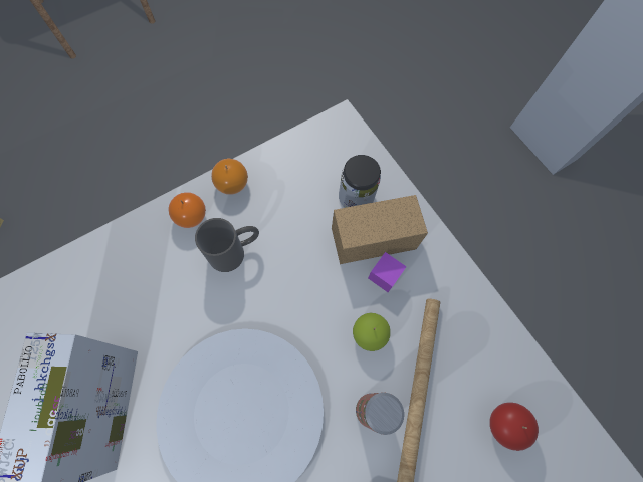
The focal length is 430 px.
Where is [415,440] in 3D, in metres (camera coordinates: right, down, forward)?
(0.145, 0.308, 0.666)

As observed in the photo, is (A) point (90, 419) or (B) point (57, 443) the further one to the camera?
(A) point (90, 419)

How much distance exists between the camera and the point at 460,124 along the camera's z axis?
183.5cm

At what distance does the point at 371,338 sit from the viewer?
0.688 metres

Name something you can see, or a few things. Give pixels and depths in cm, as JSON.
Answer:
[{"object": "plate", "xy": [240, 411], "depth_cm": 69.3}, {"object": "can", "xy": [380, 412], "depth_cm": 57.7}, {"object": "box", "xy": [65, 410], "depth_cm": 51.7}, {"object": "mug", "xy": [219, 240], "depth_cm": 79.2}]

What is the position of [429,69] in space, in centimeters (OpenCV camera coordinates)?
(48.3, -76.6, 192.9)

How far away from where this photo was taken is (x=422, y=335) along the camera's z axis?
0.727 m

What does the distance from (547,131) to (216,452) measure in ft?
5.332

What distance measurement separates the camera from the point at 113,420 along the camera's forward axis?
0.643 m

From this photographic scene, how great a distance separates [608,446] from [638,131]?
166.6 centimetres

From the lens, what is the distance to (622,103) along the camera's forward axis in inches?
53.40

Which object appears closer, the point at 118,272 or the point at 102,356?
the point at 102,356

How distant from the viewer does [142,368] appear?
28.18 inches

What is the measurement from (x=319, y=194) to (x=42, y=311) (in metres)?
0.530

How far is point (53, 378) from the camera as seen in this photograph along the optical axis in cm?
51.2

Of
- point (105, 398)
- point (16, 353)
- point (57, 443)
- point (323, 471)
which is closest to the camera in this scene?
point (57, 443)

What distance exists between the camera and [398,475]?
0.659m

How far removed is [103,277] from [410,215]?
0.549m
